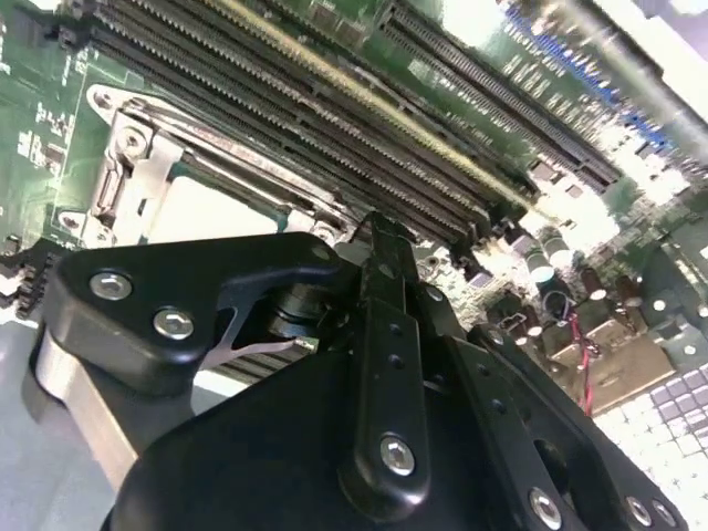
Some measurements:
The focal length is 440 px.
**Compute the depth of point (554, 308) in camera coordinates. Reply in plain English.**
The distance from the camera to point (554, 308) is 171mm.

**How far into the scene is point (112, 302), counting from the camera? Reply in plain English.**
From the lens, point (112, 302) is about 68mm away.

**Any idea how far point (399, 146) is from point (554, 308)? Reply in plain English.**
Measured point to point, point (399, 146) and point (554, 308) are 90mm apart.

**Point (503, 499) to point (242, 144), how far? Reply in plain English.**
Going straight from point (503, 499) to point (242, 144) covers 121mm.

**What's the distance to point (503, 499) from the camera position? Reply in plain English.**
The depth of point (503, 499) is 63mm.

